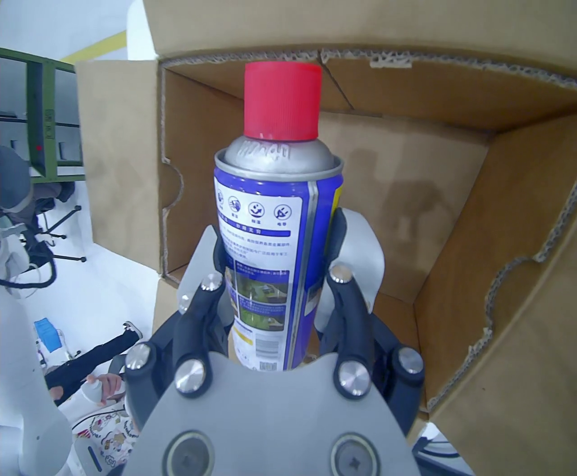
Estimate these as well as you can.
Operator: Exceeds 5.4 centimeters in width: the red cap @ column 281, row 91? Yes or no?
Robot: No
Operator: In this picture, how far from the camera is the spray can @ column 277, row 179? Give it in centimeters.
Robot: 8.5
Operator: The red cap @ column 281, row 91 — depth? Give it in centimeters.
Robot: 8.3
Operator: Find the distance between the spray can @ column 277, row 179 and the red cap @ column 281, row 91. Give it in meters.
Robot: 0.034
